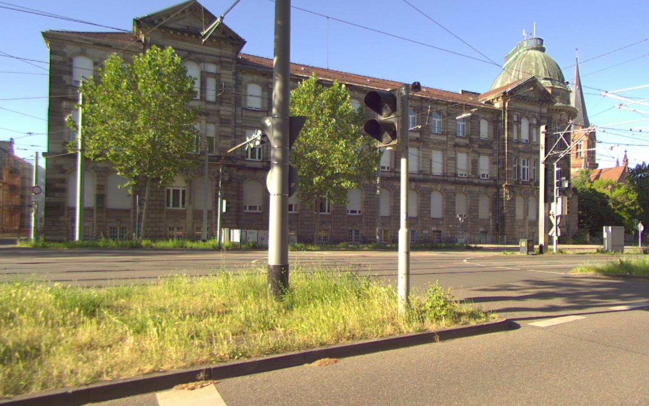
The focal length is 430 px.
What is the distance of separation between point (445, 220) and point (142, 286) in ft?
146

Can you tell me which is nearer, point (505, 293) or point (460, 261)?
point (505, 293)

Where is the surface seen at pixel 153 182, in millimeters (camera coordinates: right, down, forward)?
(-13754, -1602, 34750)

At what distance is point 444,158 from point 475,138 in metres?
5.15

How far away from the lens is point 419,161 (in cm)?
4741

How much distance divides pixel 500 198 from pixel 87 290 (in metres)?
51.3

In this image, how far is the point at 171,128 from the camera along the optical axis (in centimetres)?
2721

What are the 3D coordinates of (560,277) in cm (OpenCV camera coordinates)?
(647, 197, 1179)

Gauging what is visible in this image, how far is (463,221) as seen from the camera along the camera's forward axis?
5004 centimetres

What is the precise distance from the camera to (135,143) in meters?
31.8

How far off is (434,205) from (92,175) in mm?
34000

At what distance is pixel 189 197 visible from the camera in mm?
35949

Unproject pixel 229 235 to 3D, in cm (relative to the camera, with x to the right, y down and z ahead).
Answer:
(-674, 222, 3075)

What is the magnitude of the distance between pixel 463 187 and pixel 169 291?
47.0 m

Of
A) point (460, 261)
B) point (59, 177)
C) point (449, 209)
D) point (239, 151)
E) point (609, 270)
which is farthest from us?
point (449, 209)

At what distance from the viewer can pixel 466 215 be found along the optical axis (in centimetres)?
5015

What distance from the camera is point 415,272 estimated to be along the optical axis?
11.9m

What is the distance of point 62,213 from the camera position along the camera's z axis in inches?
1294

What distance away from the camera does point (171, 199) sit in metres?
35.8

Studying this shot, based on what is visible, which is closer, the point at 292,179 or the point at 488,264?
the point at 292,179

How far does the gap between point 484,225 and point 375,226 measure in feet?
65.1

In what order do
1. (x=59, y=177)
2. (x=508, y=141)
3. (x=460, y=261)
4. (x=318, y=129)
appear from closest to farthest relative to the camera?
(x=460, y=261), (x=318, y=129), (x=59, y=177), (x=508, y=141)

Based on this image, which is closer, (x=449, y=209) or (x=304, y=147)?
(x=304, y=147)
